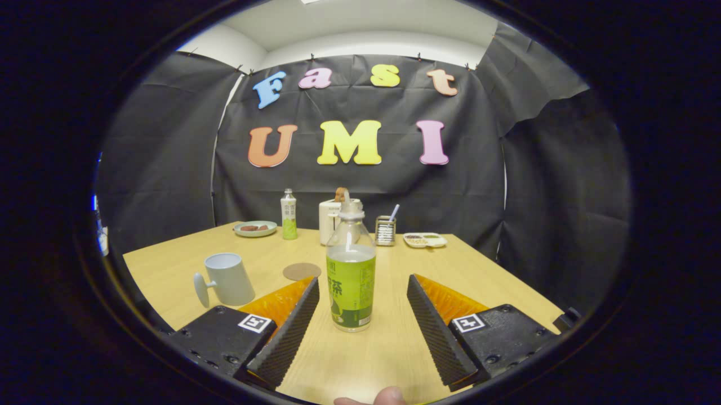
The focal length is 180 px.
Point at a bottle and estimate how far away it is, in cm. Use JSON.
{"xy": [349, 246], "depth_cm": 18.9}
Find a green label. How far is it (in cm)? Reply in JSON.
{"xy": [351, 274], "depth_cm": 18.3}
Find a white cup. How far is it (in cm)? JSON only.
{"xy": [234, 270], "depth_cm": 21.9}
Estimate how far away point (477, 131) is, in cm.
78.9
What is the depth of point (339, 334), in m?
0.192
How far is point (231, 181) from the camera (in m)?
0.907
